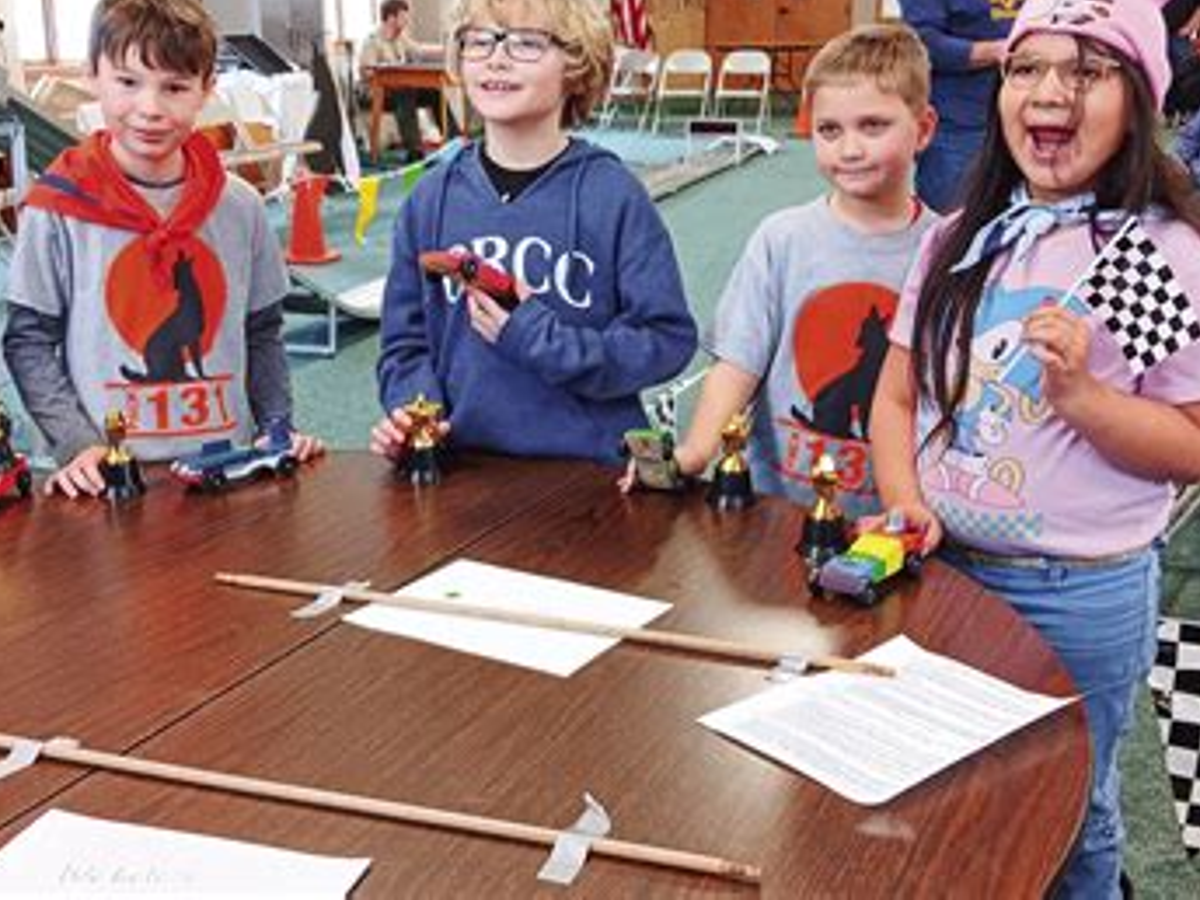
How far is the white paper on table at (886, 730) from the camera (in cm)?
122.4
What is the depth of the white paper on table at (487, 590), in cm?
148.5
